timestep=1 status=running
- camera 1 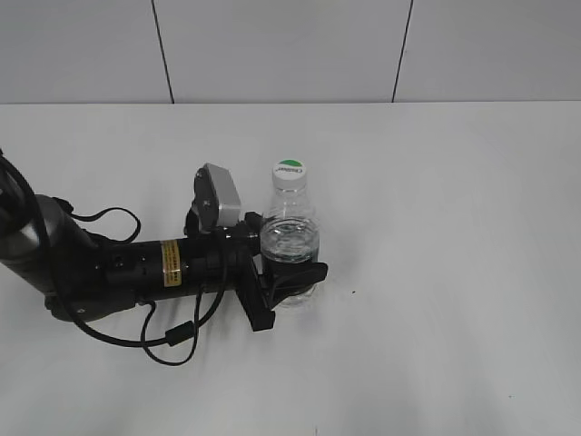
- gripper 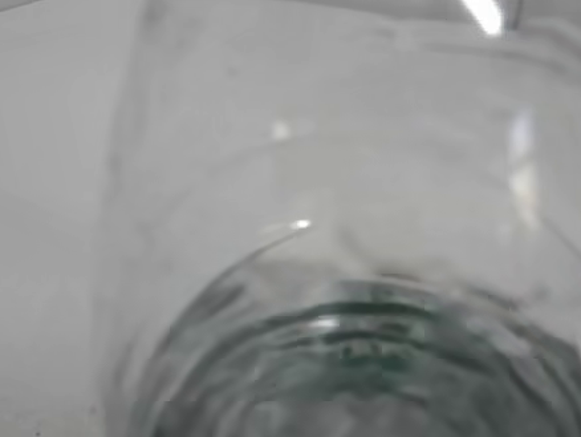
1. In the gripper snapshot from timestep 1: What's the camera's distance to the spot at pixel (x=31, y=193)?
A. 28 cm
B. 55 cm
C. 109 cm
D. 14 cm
A.
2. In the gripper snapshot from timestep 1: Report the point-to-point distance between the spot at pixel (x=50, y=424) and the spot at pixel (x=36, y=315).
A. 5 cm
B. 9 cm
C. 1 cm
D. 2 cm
A.
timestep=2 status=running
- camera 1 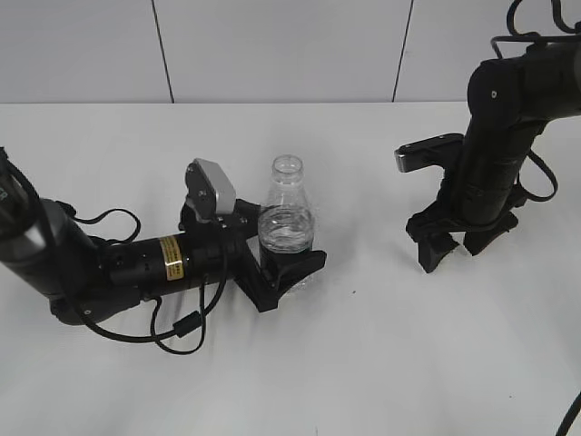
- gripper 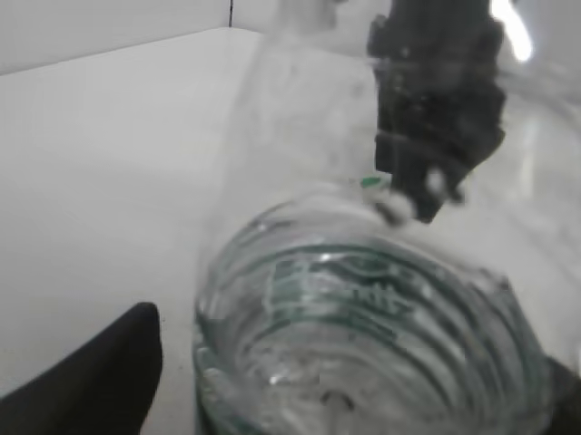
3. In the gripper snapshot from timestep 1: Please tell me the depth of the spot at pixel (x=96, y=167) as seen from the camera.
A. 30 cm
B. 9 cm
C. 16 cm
A.
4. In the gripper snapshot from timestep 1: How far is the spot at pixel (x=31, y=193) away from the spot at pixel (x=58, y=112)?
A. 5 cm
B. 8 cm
B.
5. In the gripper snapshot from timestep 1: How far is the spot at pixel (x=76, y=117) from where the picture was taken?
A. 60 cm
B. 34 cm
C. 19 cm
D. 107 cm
B.
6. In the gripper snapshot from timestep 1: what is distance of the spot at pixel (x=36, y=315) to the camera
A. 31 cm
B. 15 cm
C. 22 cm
C.
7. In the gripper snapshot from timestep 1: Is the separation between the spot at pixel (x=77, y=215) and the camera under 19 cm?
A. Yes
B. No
B.
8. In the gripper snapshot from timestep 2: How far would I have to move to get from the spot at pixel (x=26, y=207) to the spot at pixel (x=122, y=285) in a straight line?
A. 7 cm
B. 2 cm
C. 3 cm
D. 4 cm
A.
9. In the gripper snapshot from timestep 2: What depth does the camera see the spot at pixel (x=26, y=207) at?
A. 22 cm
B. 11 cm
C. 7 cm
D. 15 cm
A.
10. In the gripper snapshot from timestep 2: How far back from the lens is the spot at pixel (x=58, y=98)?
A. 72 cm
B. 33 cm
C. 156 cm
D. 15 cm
B.
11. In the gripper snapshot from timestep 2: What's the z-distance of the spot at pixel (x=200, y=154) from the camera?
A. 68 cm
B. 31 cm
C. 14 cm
B.
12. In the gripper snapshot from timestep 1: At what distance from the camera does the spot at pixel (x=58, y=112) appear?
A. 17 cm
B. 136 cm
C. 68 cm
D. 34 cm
D.
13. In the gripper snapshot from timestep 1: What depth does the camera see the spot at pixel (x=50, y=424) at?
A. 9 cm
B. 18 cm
B.
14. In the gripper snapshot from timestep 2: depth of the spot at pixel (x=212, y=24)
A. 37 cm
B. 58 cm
B.
